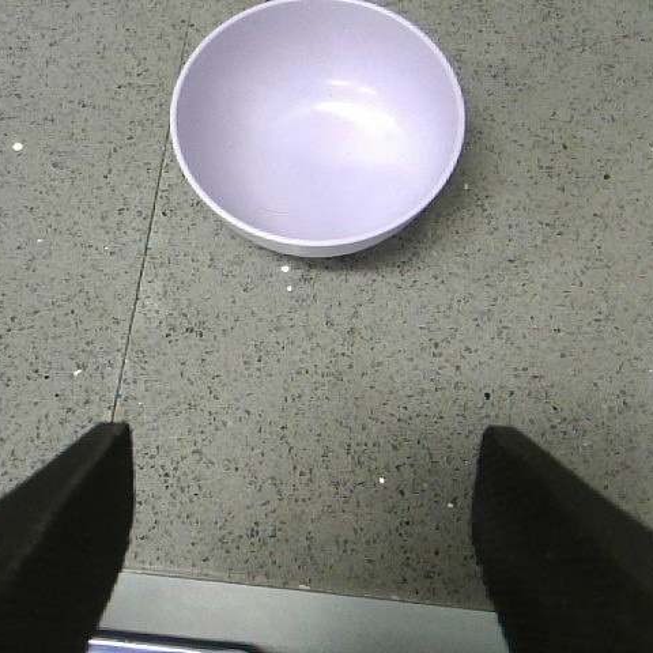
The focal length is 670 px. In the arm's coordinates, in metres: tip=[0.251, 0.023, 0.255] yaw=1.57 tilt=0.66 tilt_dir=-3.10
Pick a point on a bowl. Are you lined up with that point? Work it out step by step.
Bowl: at (317, 109)
Spot straight below the gripper: (313, 494)
Gap right in the picture ≈ 0.000 m
Gap up in the picture ≈ 0.197 m
Picture right, in the arm's axes = (cos(yaw), sin(yaw)) = (cos(1.57), sin(1.57)) = (0.001, 1.000)
Picture up, in the arm's axes = (-sin(yaw), cos(yaw)) = (-1.000, 0.001)
Move = gap right × picture right + gap up × picture up = 0.000 × (0.001, 1.000) + 0.197 × (-1.000, 0.001) = (-0.197, 0.000) m
Target = tip + move = (0.251, 0.023) + (-0.197, 0.000) = (0.054, 0.023) m
Distance to move = √((-0.197)² + 0.000²) = 0.197 m
Lined up (within 0.02 m)? 0.197 ≥ 0.02, so no
